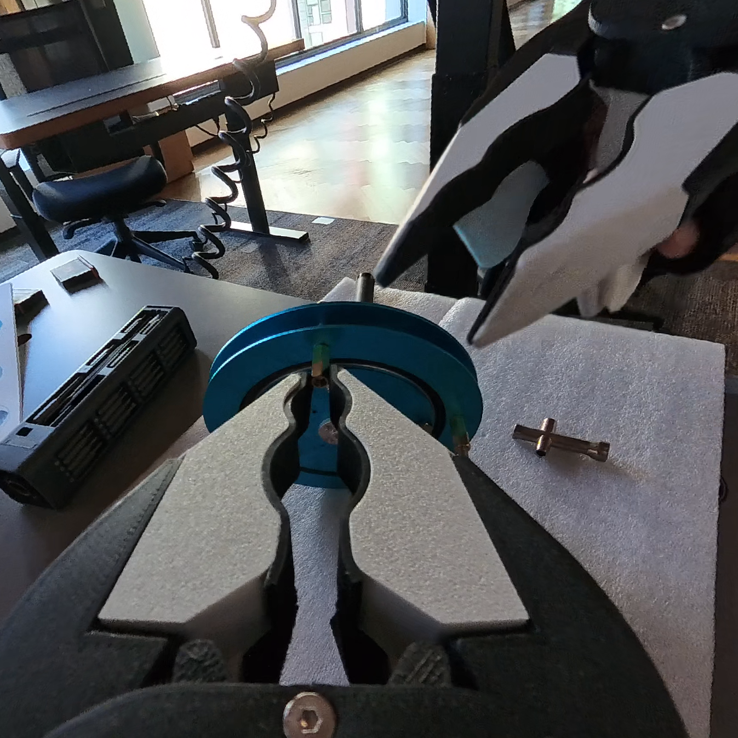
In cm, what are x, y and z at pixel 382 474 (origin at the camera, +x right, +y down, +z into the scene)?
(0.2, 2.2, 9.0)

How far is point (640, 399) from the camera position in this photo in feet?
0.896

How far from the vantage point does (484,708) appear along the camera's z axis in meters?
0.049

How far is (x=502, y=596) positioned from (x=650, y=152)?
0.132m

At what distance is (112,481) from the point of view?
0.254 meters

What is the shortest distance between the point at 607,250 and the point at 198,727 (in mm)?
144

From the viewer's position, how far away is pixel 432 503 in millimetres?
83

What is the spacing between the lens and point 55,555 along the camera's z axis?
21.6 centimetres

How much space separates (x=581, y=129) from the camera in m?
0.175

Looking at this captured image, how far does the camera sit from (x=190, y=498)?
0.080 meters

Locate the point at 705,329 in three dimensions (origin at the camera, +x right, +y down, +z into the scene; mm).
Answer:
(989, -100, 1463)

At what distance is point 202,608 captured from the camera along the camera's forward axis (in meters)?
0.060

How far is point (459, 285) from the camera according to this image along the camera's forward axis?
0.776 meters

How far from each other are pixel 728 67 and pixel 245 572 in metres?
0.193

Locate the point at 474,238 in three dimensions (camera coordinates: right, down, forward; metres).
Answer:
(0.041, -0.052, 0.195)
